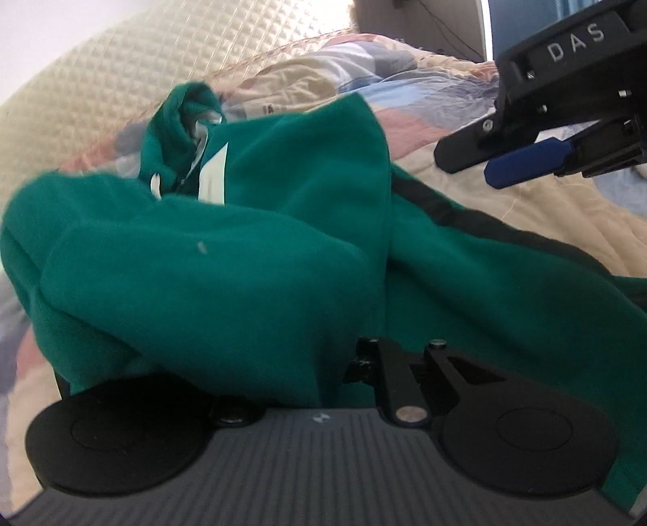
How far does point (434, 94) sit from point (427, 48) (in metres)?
1.039

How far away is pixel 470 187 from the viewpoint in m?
0.337

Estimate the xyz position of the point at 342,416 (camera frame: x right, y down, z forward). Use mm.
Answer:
(5, 35, 61)

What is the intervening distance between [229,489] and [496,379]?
0.074 meters

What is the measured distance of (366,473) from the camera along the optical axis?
0.044m

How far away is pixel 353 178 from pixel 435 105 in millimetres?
467

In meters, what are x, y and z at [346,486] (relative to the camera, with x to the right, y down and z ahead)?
(0.005, 0.039, 0.041)

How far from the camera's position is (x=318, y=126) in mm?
270

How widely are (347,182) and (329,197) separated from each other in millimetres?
22

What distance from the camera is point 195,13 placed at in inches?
28.17

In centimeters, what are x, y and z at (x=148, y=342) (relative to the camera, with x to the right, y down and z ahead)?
(-3.9, 1.9, 6.0)

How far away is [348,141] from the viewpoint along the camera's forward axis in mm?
267

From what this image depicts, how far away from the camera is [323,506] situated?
3.7 cm

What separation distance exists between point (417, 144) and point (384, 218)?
11.10 inches

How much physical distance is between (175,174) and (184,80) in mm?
646

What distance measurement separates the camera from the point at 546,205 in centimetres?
27.0

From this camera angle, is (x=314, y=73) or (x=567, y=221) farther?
(x=314, y=73)

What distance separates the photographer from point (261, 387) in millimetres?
68

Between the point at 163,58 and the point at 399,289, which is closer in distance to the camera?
the point at 399,289

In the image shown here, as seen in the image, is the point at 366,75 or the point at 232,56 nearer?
the point at 366,75

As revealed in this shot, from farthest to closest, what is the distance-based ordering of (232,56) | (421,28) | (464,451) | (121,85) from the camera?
(421,28)
(232,56)
(121,85)
(464,451)

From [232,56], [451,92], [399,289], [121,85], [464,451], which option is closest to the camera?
[464,451]

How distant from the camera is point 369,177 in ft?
0.836
